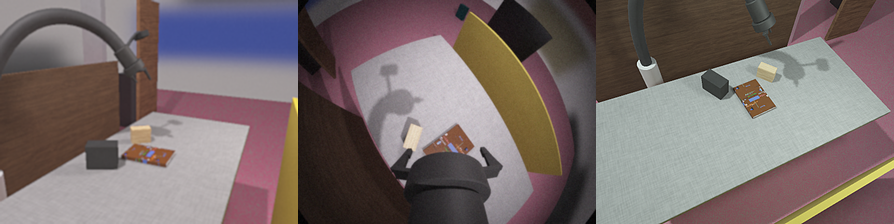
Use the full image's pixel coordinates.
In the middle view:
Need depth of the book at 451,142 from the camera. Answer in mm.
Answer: 435
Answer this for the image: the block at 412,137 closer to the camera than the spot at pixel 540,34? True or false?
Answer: True.
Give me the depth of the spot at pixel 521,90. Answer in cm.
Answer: 53.4
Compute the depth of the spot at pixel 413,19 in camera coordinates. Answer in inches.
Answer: 56.9
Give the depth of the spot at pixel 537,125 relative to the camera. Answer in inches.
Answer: 20.6
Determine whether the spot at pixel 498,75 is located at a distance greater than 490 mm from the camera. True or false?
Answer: True.
